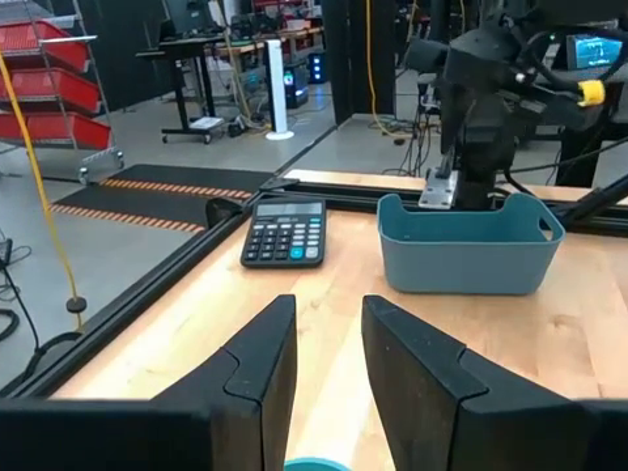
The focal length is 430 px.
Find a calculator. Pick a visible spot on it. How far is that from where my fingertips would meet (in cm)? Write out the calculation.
Where the fingertips would meet: at (337, 313), depth ≈ 11.0 cm
Calculator: at (287, 233), depth ≈ 63.9 cm
Forward = object depth - fingertip depth = 63.9 - 11.0 = 52.9 cm
Right of the fingertips ≈ -2.6 cm
Down from the fingertips ≈ -2.8 cm
Straight-line distance = √(forward² + right² + down²) = √(52.9² + (-2.6)² + (-2.8)²) = 53.0 cm
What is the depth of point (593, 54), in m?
0.94
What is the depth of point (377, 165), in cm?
349.6
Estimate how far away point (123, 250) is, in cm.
255.9
